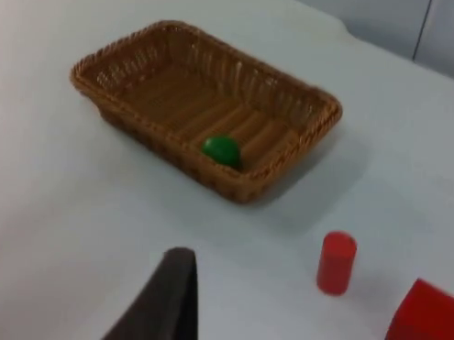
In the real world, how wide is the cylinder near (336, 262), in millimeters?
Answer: Around 29 mm
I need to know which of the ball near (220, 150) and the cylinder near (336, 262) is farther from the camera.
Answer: The ball
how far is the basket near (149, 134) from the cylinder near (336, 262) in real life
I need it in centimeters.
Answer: Around 23.4 cm
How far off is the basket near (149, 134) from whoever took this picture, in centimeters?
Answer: Around 59.0 cm
